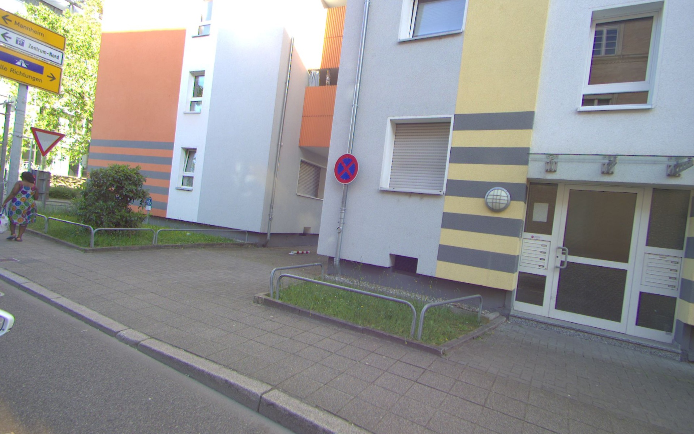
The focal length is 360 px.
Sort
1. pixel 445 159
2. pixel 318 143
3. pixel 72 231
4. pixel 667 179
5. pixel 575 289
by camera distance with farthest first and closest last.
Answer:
pixel 318 143 → pixel 72 231 → pixel 445 159 → pixel 575 289 → pixel 667 179

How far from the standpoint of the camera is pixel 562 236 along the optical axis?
18.8ft

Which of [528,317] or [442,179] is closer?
[528,317]

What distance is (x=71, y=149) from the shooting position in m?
33.0

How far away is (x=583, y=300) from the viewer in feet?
18.3

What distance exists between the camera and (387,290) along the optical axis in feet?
22.2

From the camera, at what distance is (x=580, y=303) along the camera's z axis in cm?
559

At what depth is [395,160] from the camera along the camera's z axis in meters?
7.12

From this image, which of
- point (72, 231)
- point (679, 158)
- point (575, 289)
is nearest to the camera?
point (679, 158)

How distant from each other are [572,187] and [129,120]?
631 inches

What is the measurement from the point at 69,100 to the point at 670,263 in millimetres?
36766

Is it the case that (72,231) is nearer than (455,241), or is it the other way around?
(455,241)

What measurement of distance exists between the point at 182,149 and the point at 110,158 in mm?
4318

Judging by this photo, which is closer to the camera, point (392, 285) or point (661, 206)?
point (661, 206)

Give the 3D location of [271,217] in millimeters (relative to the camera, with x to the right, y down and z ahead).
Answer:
(-2623, -305, 12078)

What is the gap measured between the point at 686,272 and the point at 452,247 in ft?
10.4

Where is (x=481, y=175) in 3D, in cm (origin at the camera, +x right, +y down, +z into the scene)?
(223, -84, 601)

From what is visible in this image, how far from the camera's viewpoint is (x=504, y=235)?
5.78m

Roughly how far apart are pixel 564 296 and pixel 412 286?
2.44 m

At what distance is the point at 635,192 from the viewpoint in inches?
210

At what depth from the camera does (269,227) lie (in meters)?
12.1

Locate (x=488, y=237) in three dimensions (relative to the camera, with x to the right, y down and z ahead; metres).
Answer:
(2.33, 0.17, 5.94)

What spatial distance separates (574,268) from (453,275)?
1850 mm
